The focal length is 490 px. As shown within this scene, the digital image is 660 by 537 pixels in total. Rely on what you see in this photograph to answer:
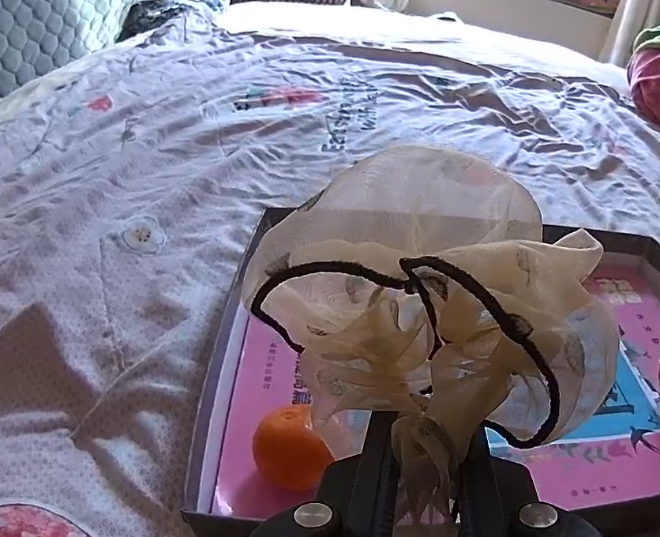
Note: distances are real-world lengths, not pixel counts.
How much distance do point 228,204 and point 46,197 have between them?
0.540 feet

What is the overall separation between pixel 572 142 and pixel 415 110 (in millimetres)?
217

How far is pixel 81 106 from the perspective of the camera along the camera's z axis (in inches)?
21.39

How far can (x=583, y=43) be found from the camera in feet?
8.147

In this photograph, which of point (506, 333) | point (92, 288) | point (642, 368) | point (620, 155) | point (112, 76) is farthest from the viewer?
point (112, 76)

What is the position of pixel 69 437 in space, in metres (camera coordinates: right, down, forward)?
(-0.134, 0.079, 0.208)

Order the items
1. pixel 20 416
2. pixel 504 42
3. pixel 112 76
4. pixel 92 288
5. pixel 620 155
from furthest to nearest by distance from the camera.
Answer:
pixel 504 42
pixel 112 76
pixel 620 155
pixel 92 288
pixel 20 416

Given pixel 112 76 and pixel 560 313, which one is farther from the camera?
pixel 112 76

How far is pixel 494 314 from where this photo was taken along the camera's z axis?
81 millimetres

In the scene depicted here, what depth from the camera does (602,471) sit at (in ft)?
0.611

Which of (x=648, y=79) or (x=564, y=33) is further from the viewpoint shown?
(x=564, y=33)

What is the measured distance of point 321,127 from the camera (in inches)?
20.58

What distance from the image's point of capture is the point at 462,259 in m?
0.085

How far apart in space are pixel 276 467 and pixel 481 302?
0.124 metres

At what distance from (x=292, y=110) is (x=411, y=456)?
51.4cm

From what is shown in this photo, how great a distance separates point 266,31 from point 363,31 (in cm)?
24.8

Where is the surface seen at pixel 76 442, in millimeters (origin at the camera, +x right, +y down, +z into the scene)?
(-128, 81, 206)

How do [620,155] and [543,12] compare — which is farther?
[543,12]

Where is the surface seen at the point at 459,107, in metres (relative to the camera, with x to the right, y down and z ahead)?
(0.173, -0.226, 0.636)

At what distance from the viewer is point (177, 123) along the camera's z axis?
49.5 cm

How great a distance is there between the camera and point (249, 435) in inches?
8.19

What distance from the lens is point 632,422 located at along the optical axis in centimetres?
20.9

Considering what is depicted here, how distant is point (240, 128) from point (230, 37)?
1.714 ft
